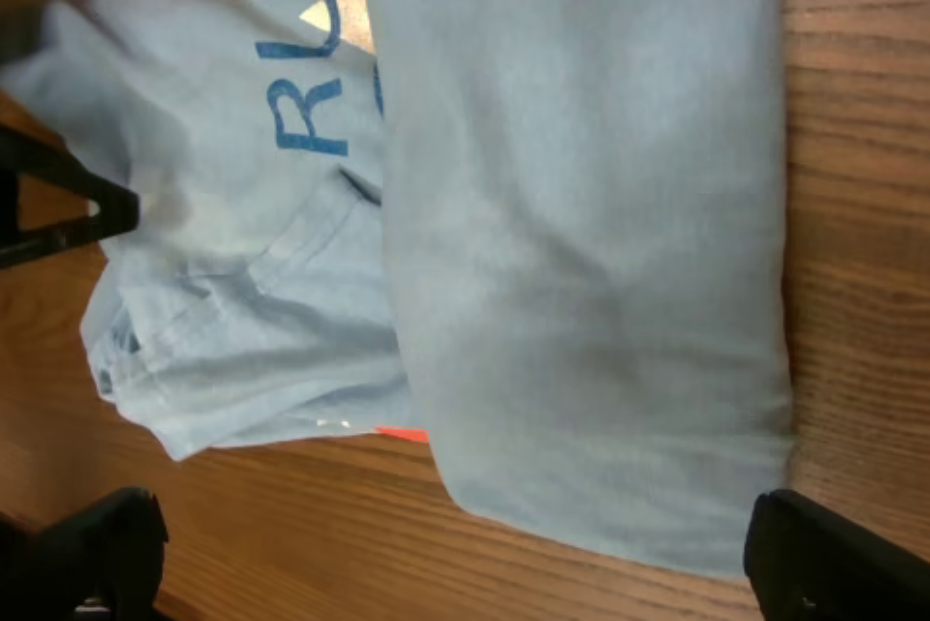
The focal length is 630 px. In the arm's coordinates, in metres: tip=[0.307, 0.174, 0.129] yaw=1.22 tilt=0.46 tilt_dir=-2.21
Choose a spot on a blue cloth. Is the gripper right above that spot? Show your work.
Blue cloth: pixel (582, 59)
Where the gripper would land: (621, 298)
Error right in the image ≈ -0.018 m
Error up in the image ≈ 0.072 m
Image right, in the arm's axes = (cos(yaw), sin(yaw)) = (cos(1.22), sin(1.22)) = (0.344, 0.939)
Image up, in the arm's axes = (-sin(yaw), cos(yaw)) = (-0.939, 0.344)
Move = error right · image right + error up · image up = -0.018 · (0.344, 0.939) + 0.072 · (-0.939, 0.344) = (-0.074, 0.008) m
New position = tip + move = (0.307, 0.174) + (-0.074, 0.008) = (0.233, 0.182) m
Distance to move = √((-0.074)² + 0.008²) = 0.074 m
Lined up (within 0.02 m)? 0.074 ≥ 0.02, so no
